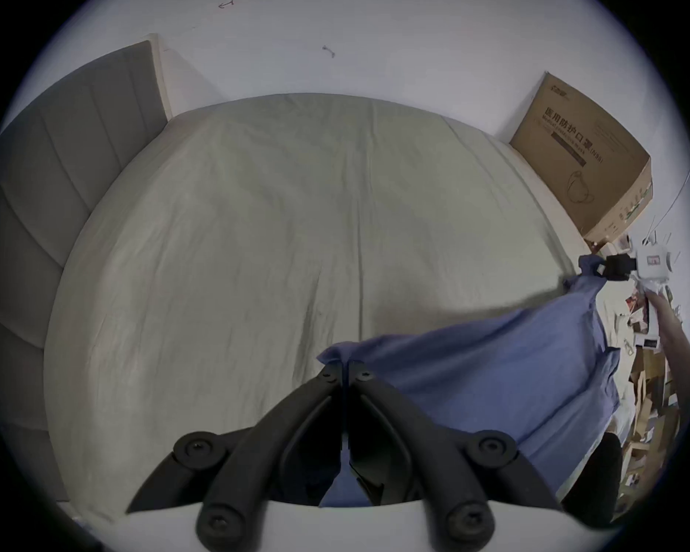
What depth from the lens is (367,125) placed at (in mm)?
413

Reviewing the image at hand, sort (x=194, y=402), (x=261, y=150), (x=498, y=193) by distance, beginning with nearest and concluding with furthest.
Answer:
(x=194, y=402), (x=261, y=150), (x=498, y=193)

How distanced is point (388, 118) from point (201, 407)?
0.688 meters

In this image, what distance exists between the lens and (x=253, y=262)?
0.673 feet

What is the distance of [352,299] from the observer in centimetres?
20.1

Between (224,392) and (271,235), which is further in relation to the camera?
(271,235)

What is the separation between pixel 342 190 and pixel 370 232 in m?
0.080

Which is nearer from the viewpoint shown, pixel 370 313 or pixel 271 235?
pixel 370 313

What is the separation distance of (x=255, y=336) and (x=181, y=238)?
163 mm

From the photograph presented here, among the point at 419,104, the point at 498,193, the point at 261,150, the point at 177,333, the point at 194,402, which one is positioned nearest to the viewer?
the point at 194,402

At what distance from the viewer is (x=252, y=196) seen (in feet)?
0.824

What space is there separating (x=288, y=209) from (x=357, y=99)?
23.13 inches

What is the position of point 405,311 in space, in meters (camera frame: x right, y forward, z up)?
(0.061, 0.203, -0.035)

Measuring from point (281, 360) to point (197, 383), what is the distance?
84 millimetres

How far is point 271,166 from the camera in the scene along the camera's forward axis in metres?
0.288

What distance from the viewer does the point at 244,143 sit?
32.2cm

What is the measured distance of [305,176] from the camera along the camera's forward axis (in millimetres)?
281

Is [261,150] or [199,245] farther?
[261,150]

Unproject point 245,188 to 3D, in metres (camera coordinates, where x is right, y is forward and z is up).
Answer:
(-0.139, 0.258, 0.122)

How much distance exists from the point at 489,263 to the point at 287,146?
380mm

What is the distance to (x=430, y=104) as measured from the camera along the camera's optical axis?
59.5 cm

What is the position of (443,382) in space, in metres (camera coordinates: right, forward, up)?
(0.096, 0.174, -0.104)

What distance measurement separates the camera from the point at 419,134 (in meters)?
0.435
